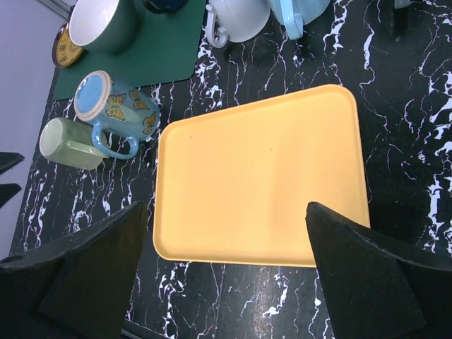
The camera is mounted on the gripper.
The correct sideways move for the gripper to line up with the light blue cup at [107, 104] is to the left.
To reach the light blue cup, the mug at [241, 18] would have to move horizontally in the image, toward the left.
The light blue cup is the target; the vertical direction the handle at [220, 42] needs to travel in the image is down.
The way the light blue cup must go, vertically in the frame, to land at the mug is up.
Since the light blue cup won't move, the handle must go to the left in the image to meet it.
